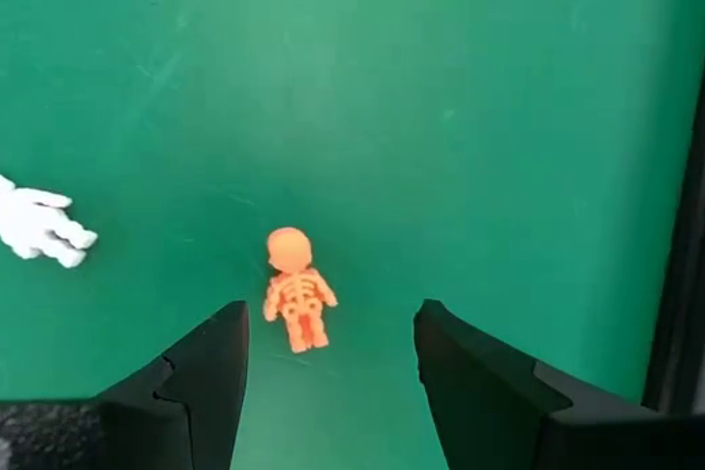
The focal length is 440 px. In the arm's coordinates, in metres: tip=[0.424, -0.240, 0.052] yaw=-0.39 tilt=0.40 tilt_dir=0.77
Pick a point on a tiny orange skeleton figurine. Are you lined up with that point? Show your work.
Tiny orange skeleton figurine: at (295, 288)
Going straight down, the gripper lands at: (313, 305)
Gap right in the image ≈ -0.006 m
Gap up in the image ≈ 0.005 m
Image right, in the arm's axes = (cos(yaw), sin(yaw)) = (cos(-0.39), sin(-0.39)) = (0.925, -0.380)
Image up, in the arm's axes = (-sin(yaw), cos(yaw)) = (0.380, 0.925)
Move = gap right * image right + gap up * image up = -0.006 * (0.925, -0.380) + 0.005 * (0.380, 0.925) = (-0.004, 0.007) m
New position = tip + move = (0.424, -0.240) + (-0.004, 0.007) = (0.420, -0.233) m
Distance to move = sqrt((-0.004)^2 + 0.007^2) = 0.008 m
Lined up (within 0.02 m)? 0.008 < 0.02, so yes
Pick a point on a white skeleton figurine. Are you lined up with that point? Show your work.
White skeleton figurine: at (21, 216)
Going straight down, the gripper lands at: (313, 305)
Gap right in the image ≈ -0.089 m
Gap up in the image ≈ 0.027 m
Image right, in the arm's axes = (cos(yaw), sin(yaw)) = (cos(-0.39), sin(-0.39)) = (0.925, -0.380)
Image up, in the arm's axes = (-sin(yaw), cos(yaw)) = (0.380, 0.925)
Move = gap right * image right + gap up * image up = -0.089 * (0.925, -0.380) + 0.027 * (0.380, 0.925) = (-0.072, 0.059) m
New position = tip + move = (0.424, -0.240) + (-0.072, 0.059) = (0.352, -0.181) m
Distance to move = sqrt((-0.072)^2 + 0.059^2) = 0.093 m
Lined up (within 0.02 m)? 0.093 >= 0.02, so no
